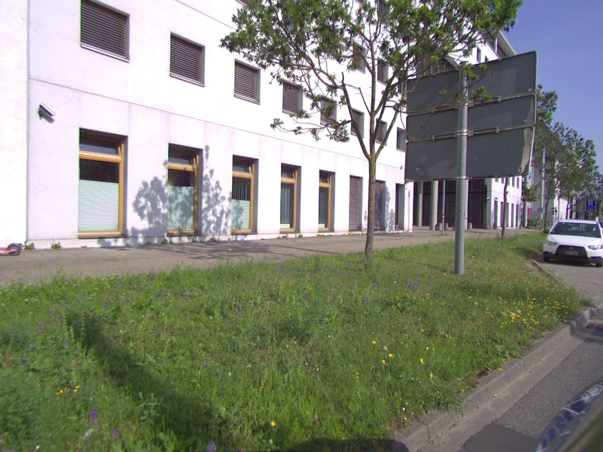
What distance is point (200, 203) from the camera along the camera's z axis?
42.4 feet

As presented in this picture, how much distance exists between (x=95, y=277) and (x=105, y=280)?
0.17 meters

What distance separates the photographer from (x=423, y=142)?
9.61 metres

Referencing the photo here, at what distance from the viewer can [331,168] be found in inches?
741

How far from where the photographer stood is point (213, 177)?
13174 millimetres

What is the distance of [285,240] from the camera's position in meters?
14.2

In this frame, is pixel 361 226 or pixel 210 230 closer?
pixel 210 230

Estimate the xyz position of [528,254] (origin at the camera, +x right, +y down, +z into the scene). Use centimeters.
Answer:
(823, 98, 1433)

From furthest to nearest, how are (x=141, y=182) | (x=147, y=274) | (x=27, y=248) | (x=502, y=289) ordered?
(x=141, y=182) → (x=27, y=248) → (x=502, y=289) → (x=147, y=274)

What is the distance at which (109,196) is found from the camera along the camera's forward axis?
10.7 metres

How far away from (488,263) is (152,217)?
32.4 feet

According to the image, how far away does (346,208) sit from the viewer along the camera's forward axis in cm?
1986

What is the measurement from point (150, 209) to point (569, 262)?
46.2 ft

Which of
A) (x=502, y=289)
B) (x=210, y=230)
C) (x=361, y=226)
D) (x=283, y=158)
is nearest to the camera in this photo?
(x=502, y=289)

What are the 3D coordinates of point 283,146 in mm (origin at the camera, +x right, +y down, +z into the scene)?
(-773, -3296, 15998)

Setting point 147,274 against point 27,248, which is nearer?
point 147,274

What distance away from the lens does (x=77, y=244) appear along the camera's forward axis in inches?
385

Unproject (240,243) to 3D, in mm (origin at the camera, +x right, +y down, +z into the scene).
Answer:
(-2054, 562, 12344)

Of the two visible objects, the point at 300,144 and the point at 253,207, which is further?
the point at 300,144

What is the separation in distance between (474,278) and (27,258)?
9.16 m

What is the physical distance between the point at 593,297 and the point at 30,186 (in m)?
12.4

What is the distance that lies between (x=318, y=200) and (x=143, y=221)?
8.94m

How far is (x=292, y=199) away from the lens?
1743cm
